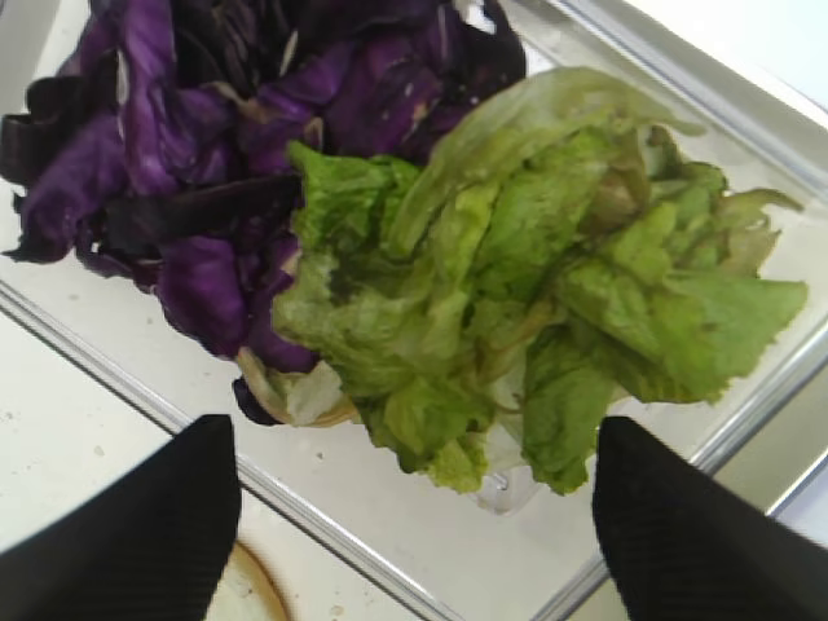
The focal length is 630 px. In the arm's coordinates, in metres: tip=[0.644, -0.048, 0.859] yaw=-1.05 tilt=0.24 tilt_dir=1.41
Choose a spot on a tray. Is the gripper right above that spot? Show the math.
Tray: pixel (458, 562)
Going straight down, the gripper lands at: (444, 390)
Offset right in the picture ≈ 0.000 m
Offset up in the picture ≈ -0.078 m
Picture right, in the arm's axes = (cos(yaw), sin(yaw)) = (cos(-1.05), sin(-1.05)) = (0.498, -0.867)
Picture up, in the arm's axes = (-sin(yaw), cos(yaw)) = (0.867, 0.498)
Move = offset right · picture right + offset up · picture up = 0.000 · (0.498, -0.867) + (-0.078) · (0.867, 0.498) = (-0.068, -0.039) m
New position = tip + move = (0.644, -0.048) + (-0.068, -0.039) = (0.576, -0.087) m
Distance to move = √((-0.068)² + (-0.039)²) = 0.078 m
Lined up (within 0.02 m)? 0.078 ≥ 0.02, so no
